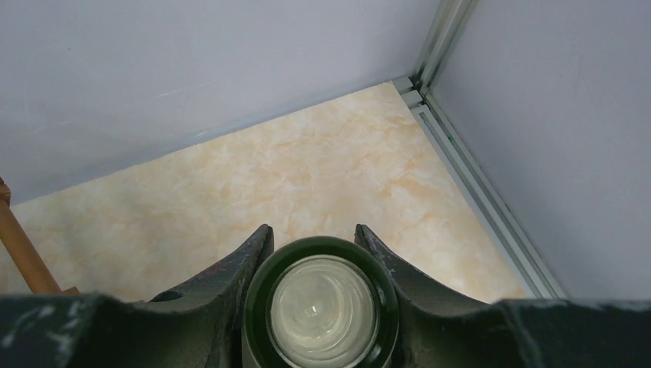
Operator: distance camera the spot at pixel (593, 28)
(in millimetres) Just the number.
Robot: 285
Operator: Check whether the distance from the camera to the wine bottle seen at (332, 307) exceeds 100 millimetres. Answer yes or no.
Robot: no
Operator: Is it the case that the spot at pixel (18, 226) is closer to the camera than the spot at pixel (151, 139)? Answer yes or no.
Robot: yes
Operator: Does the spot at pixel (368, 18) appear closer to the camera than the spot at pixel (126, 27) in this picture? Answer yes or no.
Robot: no
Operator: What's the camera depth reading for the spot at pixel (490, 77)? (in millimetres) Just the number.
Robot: 414
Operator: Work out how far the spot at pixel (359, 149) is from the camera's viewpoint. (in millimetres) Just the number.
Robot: 449
